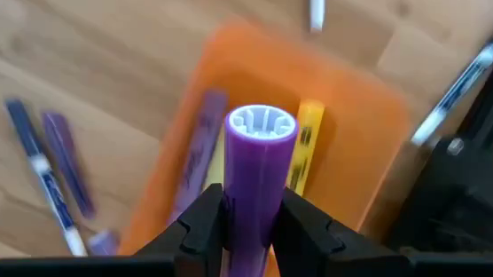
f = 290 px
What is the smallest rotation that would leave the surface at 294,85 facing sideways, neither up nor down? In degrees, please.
90
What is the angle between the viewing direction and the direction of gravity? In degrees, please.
9
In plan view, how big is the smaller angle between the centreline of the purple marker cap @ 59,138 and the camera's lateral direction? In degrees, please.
76
